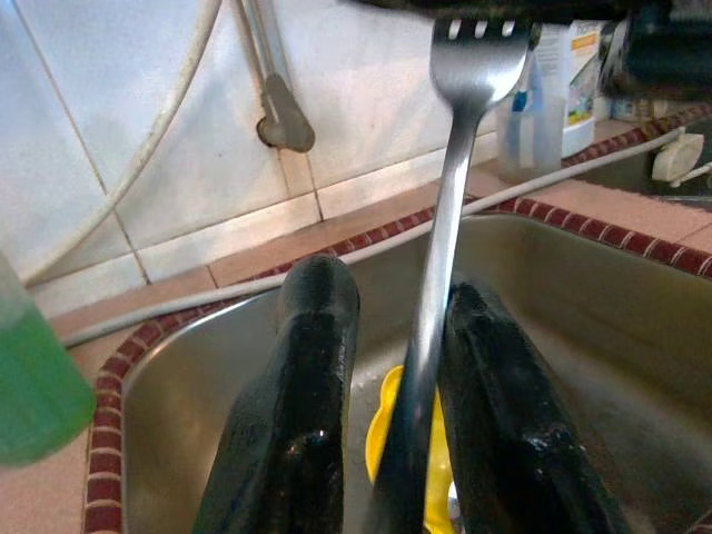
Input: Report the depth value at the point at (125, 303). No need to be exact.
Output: 403mm
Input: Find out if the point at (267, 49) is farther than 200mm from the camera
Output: yes
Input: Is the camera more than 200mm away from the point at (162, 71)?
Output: yes
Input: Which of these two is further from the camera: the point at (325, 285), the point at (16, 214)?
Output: the point at (16, 214)
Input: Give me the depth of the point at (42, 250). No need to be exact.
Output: 379mm
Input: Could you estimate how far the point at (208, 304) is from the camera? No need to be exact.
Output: 387mm
